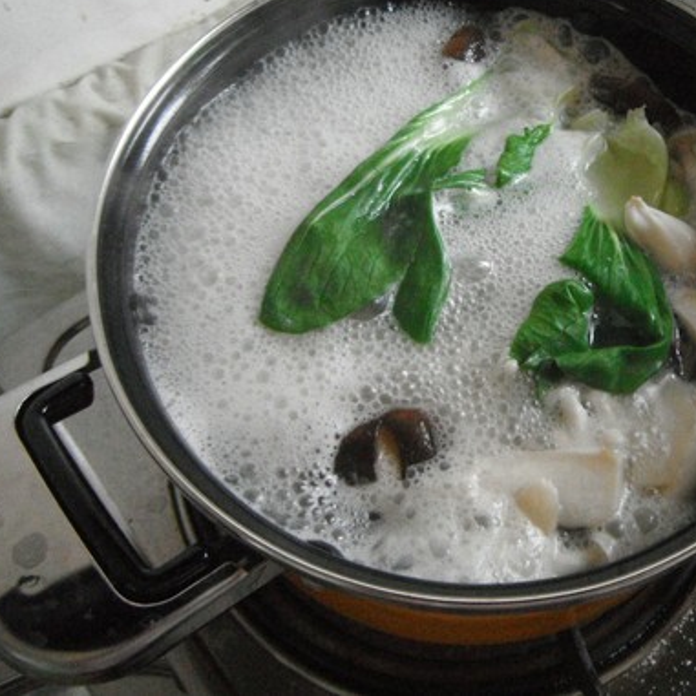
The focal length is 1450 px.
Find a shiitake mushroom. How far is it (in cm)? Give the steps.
Pixel: (386, 446)
Edge pixels: (335, 468), (432, 424)
Size in pixels = sqrt((432 - 335)^2 + (468 - 424)^2) = 107 px
True size: about 3.6 cm
Distance from the camera = focal length * true size / size in pixels = 1450 * 3.6 / 107 = 48.8 cm
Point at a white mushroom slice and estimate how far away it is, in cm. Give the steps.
Pixel: (569, 481)
Edge pixels: (486, 464), (622, 494)
Size in pixels = sqrt((622 - 486)^2 + (494 - 464)^2) = 139 px
True size: about 4.6 cm
Distance from the camera = focal length * true size / size in pixels = 1450 * 4.6 / 139 = 48.0 cm
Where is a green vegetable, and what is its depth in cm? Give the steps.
Pixel: (402, 205)
Edge pixels: (289, 329), (552, 48)
Size in pixels = sqrt((552 - 289)^2 + (329 - 48)^2) = 385 px
True size: about 14.0 cm
Distance from the camera = focal length * true size / size in pixels = 1450 * 14.0 / 385 = 52.7 cm
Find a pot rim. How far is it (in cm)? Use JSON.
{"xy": [426, 587], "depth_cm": 41.9}
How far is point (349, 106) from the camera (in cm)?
56.6
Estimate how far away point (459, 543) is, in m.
0.472
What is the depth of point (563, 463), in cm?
48.4
